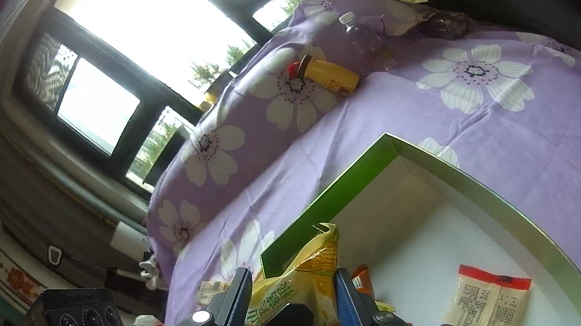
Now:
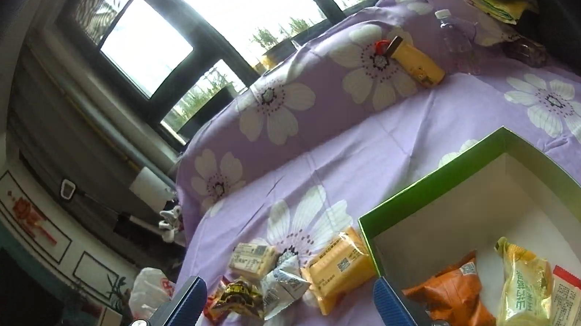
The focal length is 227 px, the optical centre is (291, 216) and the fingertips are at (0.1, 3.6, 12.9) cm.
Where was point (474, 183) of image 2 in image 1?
[371, 194]
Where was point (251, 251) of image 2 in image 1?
[210, 288]
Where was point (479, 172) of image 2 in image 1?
[372, 184]
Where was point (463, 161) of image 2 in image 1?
[350, 177]
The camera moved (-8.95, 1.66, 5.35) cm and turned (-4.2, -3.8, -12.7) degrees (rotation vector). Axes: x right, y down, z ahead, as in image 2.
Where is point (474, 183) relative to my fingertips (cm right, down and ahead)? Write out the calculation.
Match in image 1: (371, 194)
Lens distortion: too large to triangulate
Depth by eye ≈ 18.6 cm
Right of the camera ≈ 20.0 cm
Down from the camera ≈ -3.6 cm
From the fingertips = (right, down, depth) − fingertips = (20.0, -3.6, 18.6) − (0.1, 3.6, 12.9) = (19.9, -7.2, 5.7) cm
Between the fingers? no
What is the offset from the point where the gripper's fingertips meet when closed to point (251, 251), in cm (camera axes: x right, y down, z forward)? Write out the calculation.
Match in image 1: (210, 288)
Lens distortion: too large to triangulate
Depth by eye ≈ 38.6 cm
Right of the camera ≈ -6.9 cm
Down from the camera ≈ 6.2 cm
From the fingertips = (right, down, depth) − fingertips = (-6.9, 6.2, 38.6) − (0.1, 3.6, 12.9) = (-7.0, 2.6, 25.7) cm
Between the fingers? no
